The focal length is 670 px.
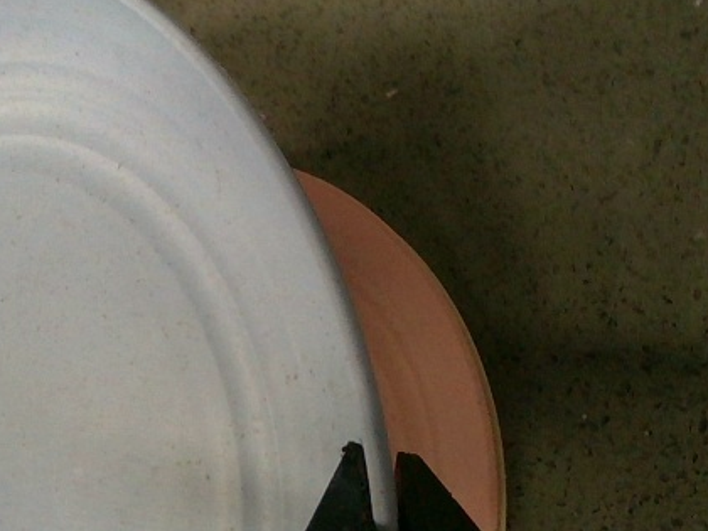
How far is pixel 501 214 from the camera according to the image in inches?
8.97

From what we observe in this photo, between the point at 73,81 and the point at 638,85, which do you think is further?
the point at 638,85

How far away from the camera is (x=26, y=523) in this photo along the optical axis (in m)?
0.135

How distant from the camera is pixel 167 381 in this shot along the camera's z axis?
127 mm

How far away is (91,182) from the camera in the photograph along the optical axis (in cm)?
14.0

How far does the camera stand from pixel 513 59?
24.7 centimetres

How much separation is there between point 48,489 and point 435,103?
184mm

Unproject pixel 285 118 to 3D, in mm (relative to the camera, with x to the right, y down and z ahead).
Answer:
(-28, -59, 276)

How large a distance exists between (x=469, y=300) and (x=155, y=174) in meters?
0.122

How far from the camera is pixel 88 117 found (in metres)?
0.139

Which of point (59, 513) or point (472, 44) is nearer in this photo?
point (59, 513)

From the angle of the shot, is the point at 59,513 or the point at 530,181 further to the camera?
the point at 530,181

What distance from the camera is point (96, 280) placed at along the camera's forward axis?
136mm

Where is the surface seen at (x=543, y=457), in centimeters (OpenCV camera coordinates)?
(5.6, 5.7, 19.8)

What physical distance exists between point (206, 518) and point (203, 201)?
0.059 meters

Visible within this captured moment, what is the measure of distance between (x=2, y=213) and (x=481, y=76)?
16.9cm

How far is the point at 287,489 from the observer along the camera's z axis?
0.114 m

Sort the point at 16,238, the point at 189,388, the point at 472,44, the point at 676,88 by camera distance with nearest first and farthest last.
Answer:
1. the point at 189,388
2. the point at 16,238
3. the point at 676,88
4. the point at 472,44

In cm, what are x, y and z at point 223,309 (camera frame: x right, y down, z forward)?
(-2.4, 0.8, 12.4)

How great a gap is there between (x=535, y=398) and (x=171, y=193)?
0.129 m

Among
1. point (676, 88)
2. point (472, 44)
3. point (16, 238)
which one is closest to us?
point (16, 238)

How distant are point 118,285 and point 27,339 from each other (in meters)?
0.027

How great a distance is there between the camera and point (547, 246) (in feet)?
0.718
